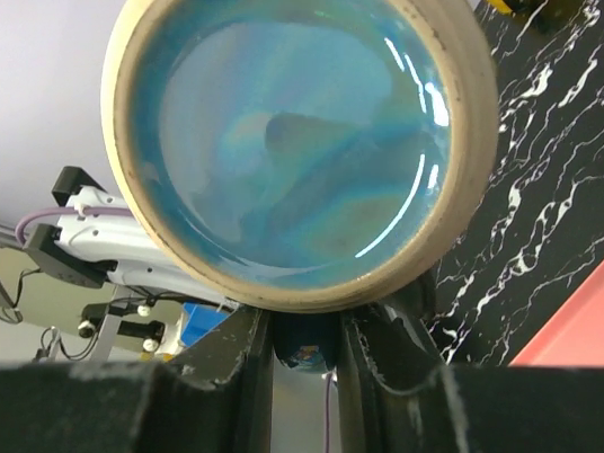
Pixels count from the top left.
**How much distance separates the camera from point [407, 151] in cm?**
about 8.4 cm

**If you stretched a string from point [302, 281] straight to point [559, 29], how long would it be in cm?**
about 54.2 cm

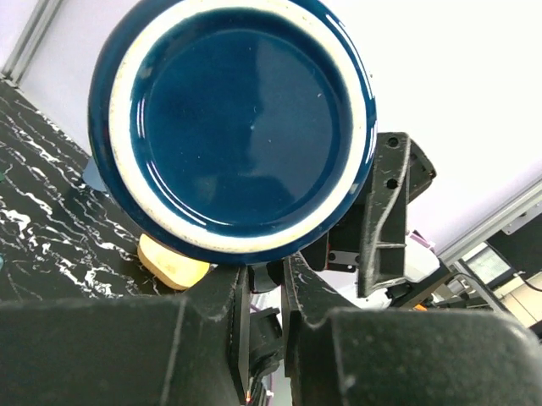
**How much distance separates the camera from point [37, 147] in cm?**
about 64.1 cm

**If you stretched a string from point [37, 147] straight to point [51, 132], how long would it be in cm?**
about 7.5 cm

